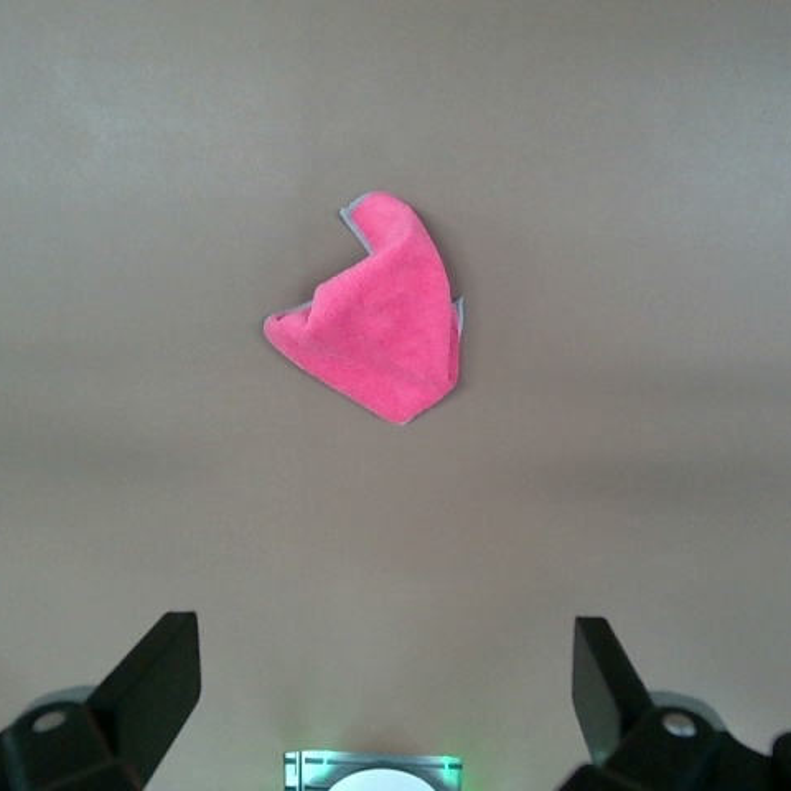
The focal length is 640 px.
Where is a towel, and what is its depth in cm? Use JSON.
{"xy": [373, 313], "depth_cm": 52.8}
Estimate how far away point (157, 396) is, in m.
0.588
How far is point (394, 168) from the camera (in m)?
0.536
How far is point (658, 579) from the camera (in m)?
0.645
